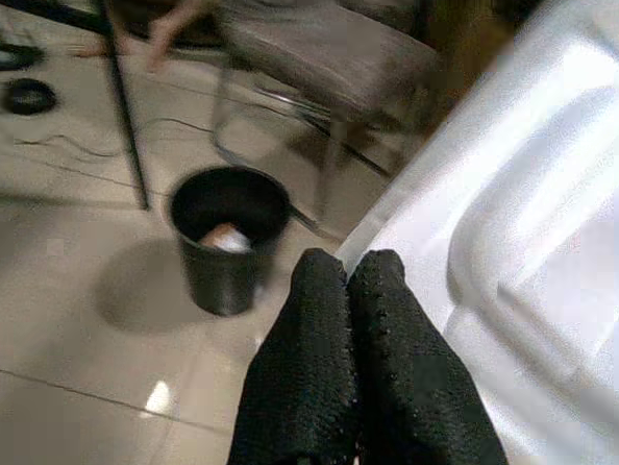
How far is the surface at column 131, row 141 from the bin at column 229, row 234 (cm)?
30.3 centimeters
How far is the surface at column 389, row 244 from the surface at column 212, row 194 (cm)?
87.7 centimeters
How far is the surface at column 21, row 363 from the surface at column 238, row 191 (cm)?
56.0 centimeters
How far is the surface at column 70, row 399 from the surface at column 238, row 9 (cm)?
92.6 centimeters
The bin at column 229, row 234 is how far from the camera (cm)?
97.9 centimeters
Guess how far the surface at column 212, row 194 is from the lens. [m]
0.945 meters
